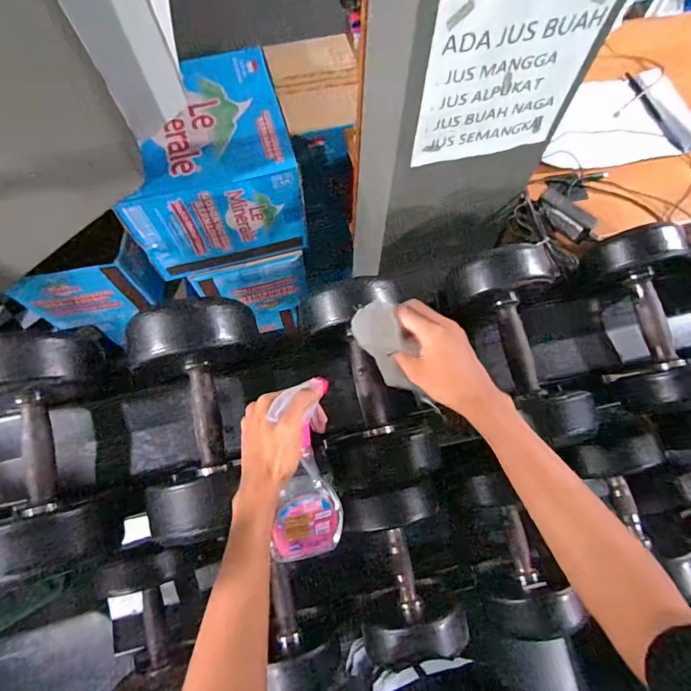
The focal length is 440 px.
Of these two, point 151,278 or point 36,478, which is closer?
point 36,478

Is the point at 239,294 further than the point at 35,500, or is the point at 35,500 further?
the point at 239,294

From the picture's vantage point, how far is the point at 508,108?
58.4 cm

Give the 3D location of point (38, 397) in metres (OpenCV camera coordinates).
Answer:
(-0.374, 0.063, 0.537)

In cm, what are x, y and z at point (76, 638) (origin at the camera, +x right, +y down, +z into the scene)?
(-72.8, 79.1, 119.3)

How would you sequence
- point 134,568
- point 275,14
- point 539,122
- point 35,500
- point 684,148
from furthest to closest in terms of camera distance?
point 684,148, point 275,14, point 134,568, point 539,122, point 35,500

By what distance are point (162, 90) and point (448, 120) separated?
17.12 inches

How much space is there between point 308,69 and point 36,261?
0.670m

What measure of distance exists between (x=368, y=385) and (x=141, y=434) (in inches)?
12.46

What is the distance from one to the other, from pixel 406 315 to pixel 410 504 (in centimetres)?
39.6

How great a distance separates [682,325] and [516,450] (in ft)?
1.468

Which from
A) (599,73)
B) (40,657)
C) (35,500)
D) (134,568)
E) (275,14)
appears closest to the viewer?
(35,500)

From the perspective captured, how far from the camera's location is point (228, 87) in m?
0.898

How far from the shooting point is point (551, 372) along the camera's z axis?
0.633 meters

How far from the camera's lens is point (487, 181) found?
759 mm

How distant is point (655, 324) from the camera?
61.1cm

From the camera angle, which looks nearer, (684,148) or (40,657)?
(684,148)

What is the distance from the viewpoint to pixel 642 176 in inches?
34.23

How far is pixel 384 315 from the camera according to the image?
1.524 feet

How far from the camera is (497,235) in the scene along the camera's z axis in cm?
79.8

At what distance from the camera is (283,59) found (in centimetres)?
94.2

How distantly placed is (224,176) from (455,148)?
0.438 metres

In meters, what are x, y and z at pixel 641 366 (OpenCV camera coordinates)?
(0.420, 0.029, 0.626)
